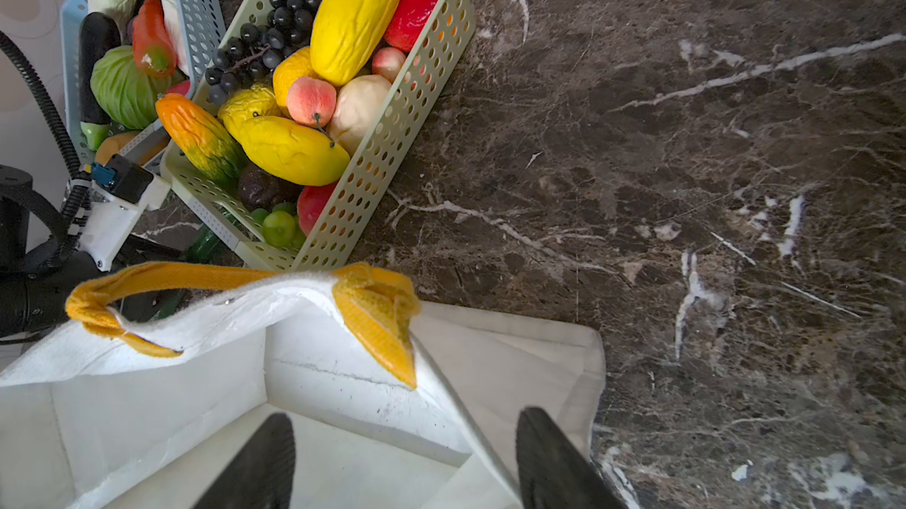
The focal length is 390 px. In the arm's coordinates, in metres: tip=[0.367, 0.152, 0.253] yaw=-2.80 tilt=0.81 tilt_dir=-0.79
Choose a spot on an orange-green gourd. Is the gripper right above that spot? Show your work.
Orange-green gourd: pixel (199, 135)
Going straight down, the gripper lands at: (440, 405)
Offset right in the picture: about -0.273 m
Offset up in the picture: about 0.181 m
Picture right, in the arm's axes = (cos(yaw), sin(yaw)) = (cos(-2.80), sin(-2.80)) = (-0.942, -0.335)
Picture up, in the arm's axes = (-sin(yaw), cos(yaw)) = (0.335, -0.942)
Move = offset right * picture right + offset up * picture up = -0.273 * (-0.942, -0.335) + 0.181 * (0.335, -0.942) = (0.318, -0.079) m
New position = tip + move = (0.367, 0.152) + (0.318, -0.079) = (0.685, 0.073) m
Length of the move = sqrt(0.318^2 + (-0.079)^2) = 0.328 m
Lined up (within 0.02 m)? 0.328 >= 0.02, so no
